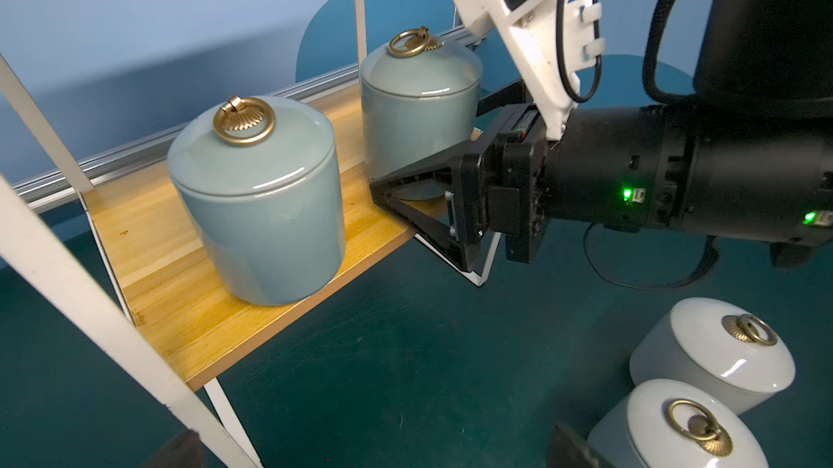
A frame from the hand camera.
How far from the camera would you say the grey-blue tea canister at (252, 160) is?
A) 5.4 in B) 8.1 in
A
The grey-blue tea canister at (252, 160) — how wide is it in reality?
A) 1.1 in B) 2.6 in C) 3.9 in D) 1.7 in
B
